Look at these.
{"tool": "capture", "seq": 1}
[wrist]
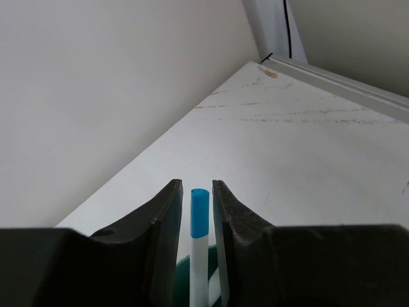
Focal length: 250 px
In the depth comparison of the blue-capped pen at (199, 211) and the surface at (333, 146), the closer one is the blue-capped pen at (199, 211).
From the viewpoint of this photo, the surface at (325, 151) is 0.29 m away.
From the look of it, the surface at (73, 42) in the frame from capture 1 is 0.30 m from the camera.
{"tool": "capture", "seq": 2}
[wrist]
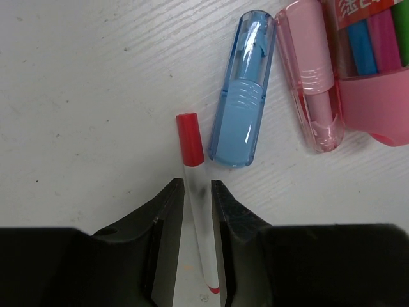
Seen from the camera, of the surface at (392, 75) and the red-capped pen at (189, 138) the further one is the red-capped pen at (189, 138).
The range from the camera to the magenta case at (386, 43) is 0.11 m.
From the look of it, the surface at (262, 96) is 0.14 m from the camera.
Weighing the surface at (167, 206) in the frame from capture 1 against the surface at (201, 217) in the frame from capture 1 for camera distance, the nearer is the surface at (167, 206) in the frame from capture 1.
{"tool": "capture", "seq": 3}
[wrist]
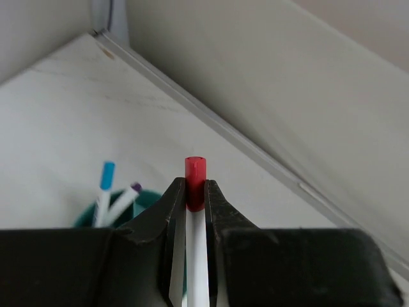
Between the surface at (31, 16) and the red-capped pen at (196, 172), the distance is 0.41 m.
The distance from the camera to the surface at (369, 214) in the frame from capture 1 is 0.23 m.
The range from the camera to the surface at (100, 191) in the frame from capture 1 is 0.39 m.
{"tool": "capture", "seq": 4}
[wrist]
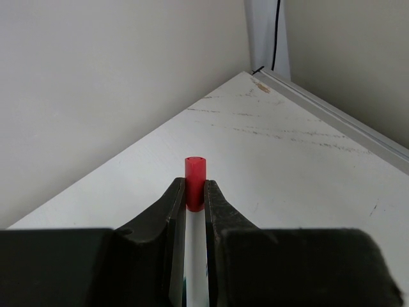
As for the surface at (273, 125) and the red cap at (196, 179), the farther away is the surface at (273, 125).
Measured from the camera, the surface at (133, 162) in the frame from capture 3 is 0.41 m away.
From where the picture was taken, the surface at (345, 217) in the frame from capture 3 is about 0.55 m away.
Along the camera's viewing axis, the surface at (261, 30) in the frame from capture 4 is 0.53 m out.
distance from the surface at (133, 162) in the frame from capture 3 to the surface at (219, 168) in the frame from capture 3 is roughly 0.15 m
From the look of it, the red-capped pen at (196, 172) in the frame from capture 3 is 0.14 m from the camera.
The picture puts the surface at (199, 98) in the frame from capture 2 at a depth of 0.15 m.
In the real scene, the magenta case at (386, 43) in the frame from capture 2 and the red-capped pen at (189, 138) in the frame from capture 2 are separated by 0.10 m, point to point.
